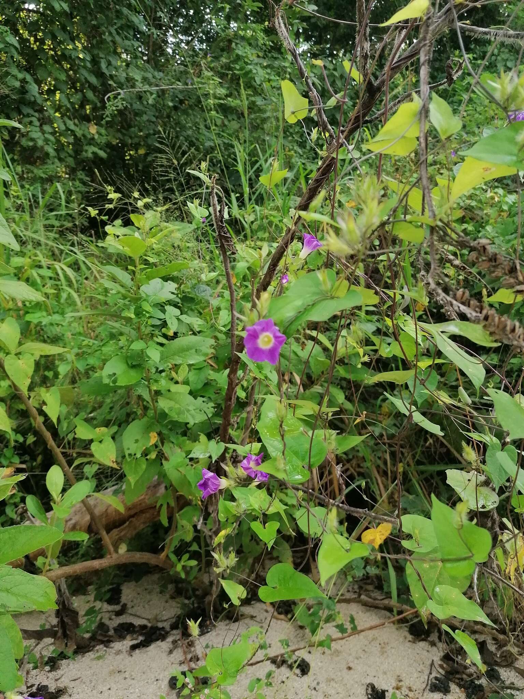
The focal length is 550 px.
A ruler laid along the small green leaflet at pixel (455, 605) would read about 7.0 cm.
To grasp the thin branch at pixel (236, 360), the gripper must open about 0.9 cm.
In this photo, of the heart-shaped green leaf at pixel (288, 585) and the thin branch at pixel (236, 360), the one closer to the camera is the heart-shaped green leaf.
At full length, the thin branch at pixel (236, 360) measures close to 36.4 cm.
